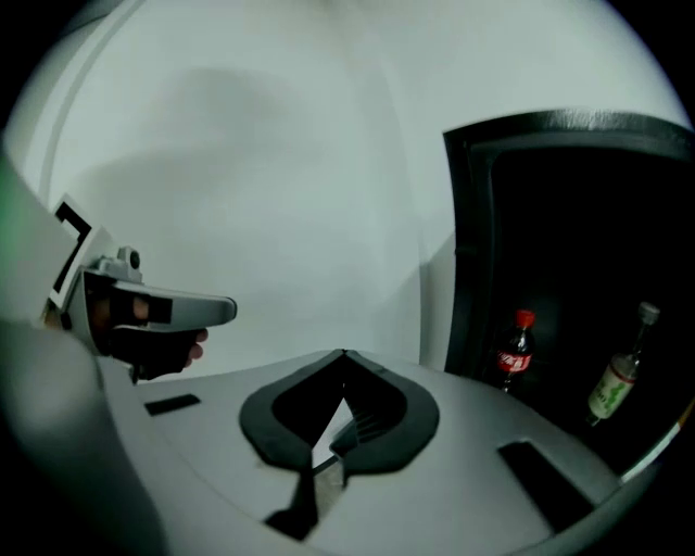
**Question:** I need to know if the white wall @ [273, 164] is closer than 50cm to the camera. (Y/N)
**Answer:** Y

**Question:** I need to know if point [331, 341] is closer than 70cm to the camera. (Y/N)
**Answer:** Y

**Question:** I need to know if point [402, 177] is closer than 30cm to the camera. (Y/N)
**Answer:** N

